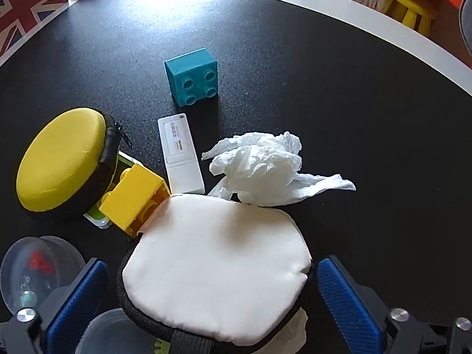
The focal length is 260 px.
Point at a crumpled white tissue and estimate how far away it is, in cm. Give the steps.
Pixel: (263, 163)
Edge pixels: (269, 133), (285, 205)
Size in the image = sqrt((285 - 269)^2 + (205 - 133)^2) = 74 px
True size: about 4.0 cm
Distance from the camera = focal length * true size / size in the image = 260 * 4.0 / 74 = 14.1 cm
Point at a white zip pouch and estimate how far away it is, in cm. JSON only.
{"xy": [216, 274], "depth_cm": 10.7}
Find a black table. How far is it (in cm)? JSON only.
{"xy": [361, 90], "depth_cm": 18.8}
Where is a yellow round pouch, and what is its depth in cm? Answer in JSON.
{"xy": [61, 163], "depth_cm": 12.3}
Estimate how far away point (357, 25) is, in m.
0.23
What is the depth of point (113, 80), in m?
0.20
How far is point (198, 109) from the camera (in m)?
0.18
